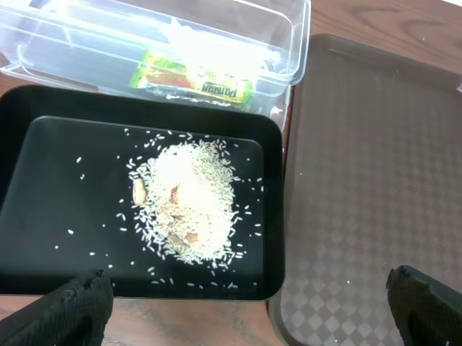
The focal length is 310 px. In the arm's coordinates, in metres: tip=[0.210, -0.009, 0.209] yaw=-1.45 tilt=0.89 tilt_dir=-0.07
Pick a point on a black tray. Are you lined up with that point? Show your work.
Black tray: pixel (28, 200)
Spot straight below the gripper: (195, 299)
Error right in the picture ≈ -0.160 m
Error up in the picture ≈ 0.084 m
Picture right, in the arm's axes = (cos(yaw), sin(yaw)) = (cos(-1.45), sin(-1.45)) = (0.121, -0.993)
Picture up, in the arm's axes = (-sin(yaw), cos(yaw)) = (0.993, 0.121)
Move = error right * picture right + error up * picture up = -0.160 * (0.121, -0.993) + 0.084 * (0.993, 0.121) = (0.064, 0.169) m
Target = tip + move = (0.210, -0.009) + (0.064, 0.169) = (0.274, 0.160) m
Length of the move = sqrt(0.064^2 + 0.169^2) = 0.181 m
Lined up (within 0.02 m)? 0.181 >= 0.02, so no
